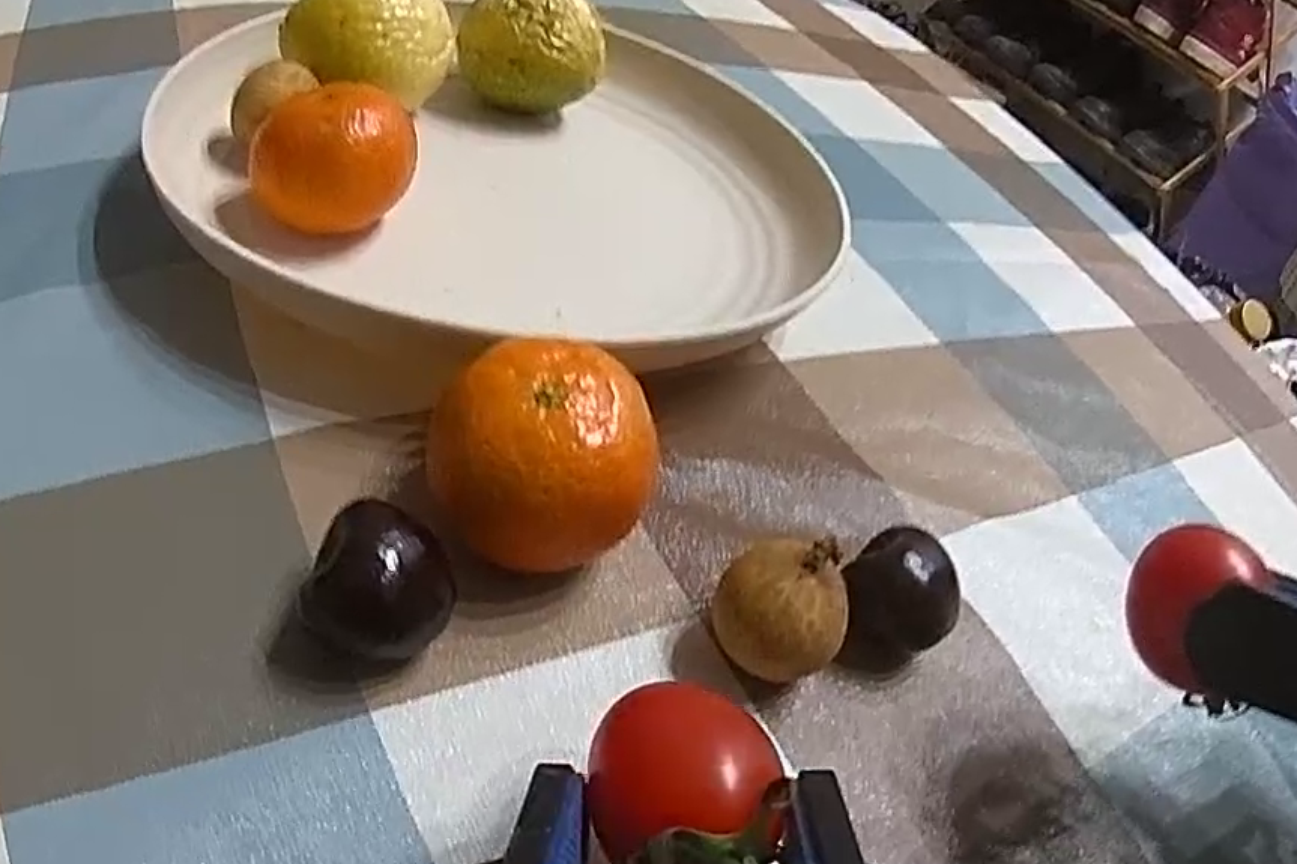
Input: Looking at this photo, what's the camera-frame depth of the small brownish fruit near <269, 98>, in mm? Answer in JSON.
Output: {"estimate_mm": 206}
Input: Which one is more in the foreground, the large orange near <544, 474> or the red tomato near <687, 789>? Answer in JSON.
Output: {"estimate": "red tomato"}
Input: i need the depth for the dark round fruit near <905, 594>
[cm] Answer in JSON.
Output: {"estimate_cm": 17.6}
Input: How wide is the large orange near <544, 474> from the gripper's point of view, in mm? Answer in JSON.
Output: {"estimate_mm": 41}
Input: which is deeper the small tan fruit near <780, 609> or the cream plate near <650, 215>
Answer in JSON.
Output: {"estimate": "cream plate"}
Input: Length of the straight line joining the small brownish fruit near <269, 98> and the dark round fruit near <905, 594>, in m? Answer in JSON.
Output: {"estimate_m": 0.202}
